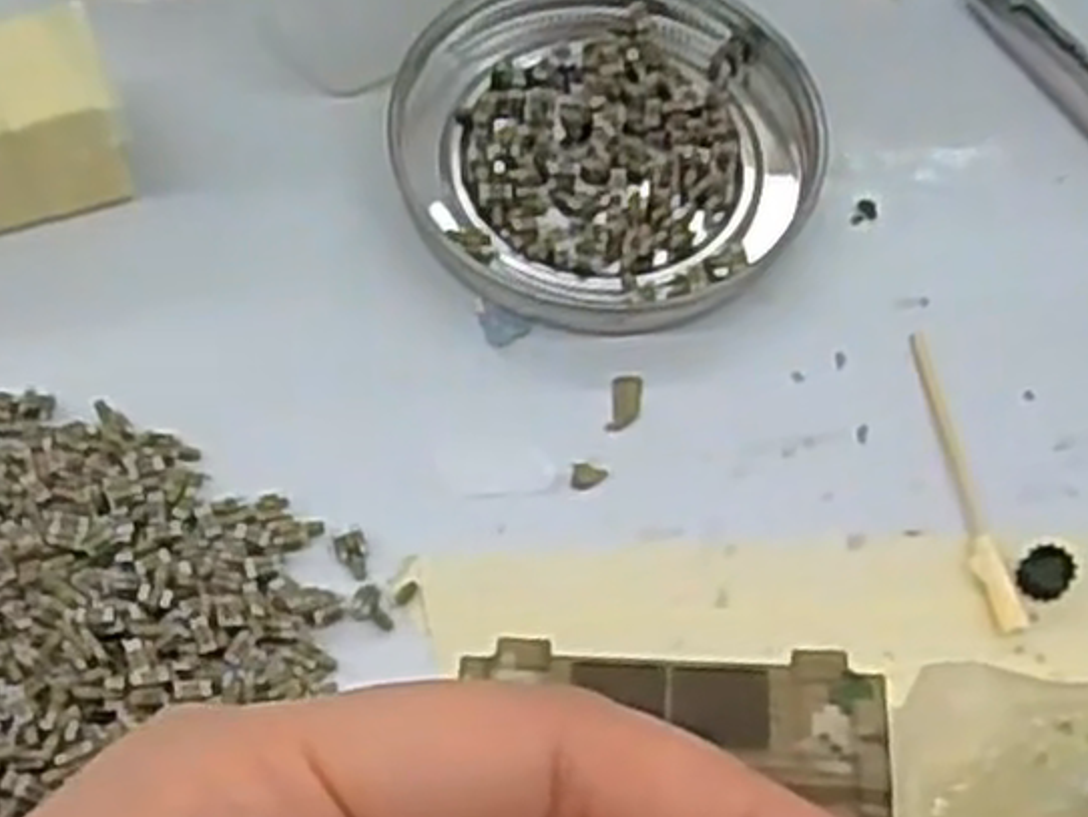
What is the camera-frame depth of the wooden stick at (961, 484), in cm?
26.3
